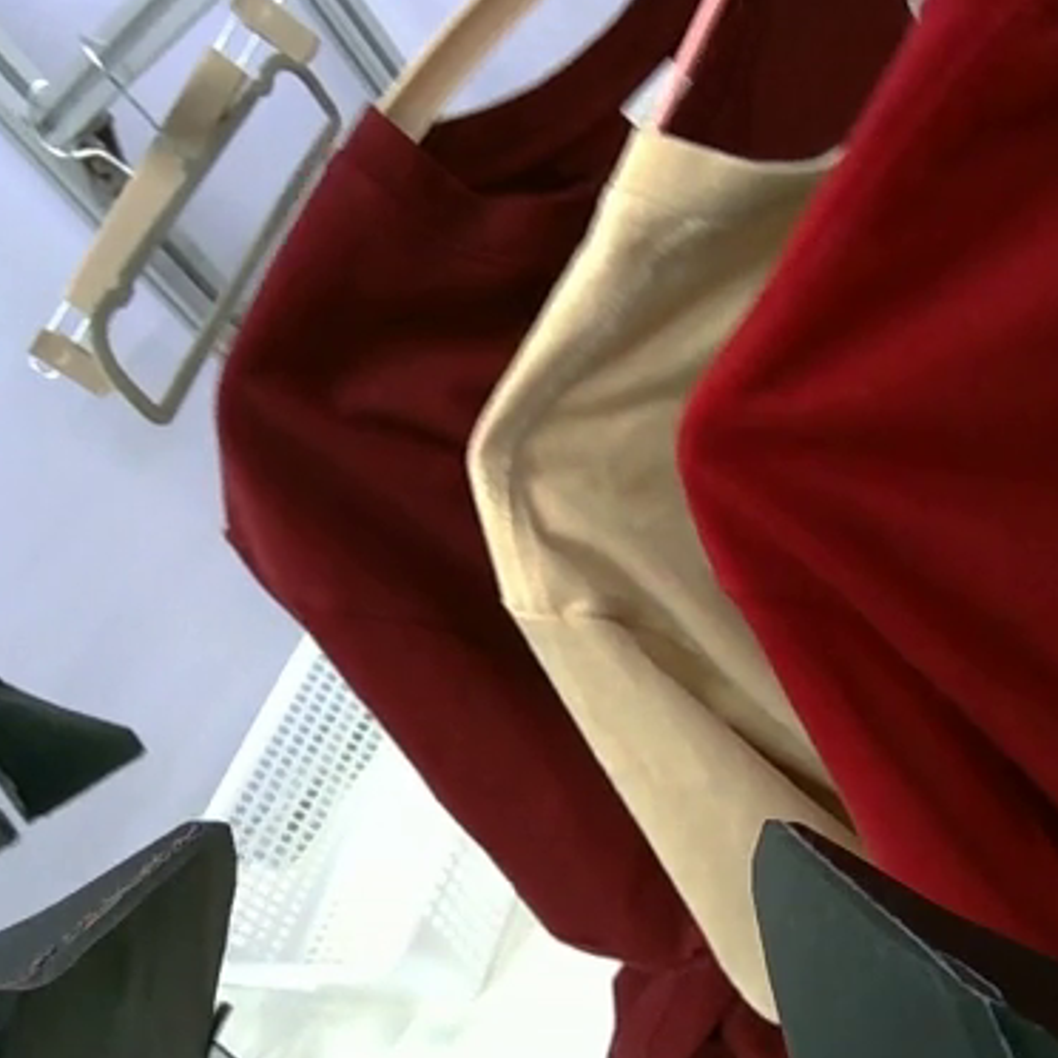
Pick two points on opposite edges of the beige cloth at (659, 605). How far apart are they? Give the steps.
Physical size: about 22.3 cm
Opposite edges: (642, 132), (670, 873)
Size in pixels = sqrt((670 - 642)^2 + (873 - 132)^2) = 742 px
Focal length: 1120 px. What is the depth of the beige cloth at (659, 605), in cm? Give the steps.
Distance from the camera = focal length * physical size / size in pixels = 1120 * 22.3 / 742 = 33.7 cm
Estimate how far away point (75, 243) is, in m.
0.794
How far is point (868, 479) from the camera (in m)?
0.273
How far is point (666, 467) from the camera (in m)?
0.343
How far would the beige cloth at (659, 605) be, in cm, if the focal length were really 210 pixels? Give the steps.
Distance from the camera = focal length * physical size / size in pixels = 210 * 22.3 / 742 = 6.3 cm
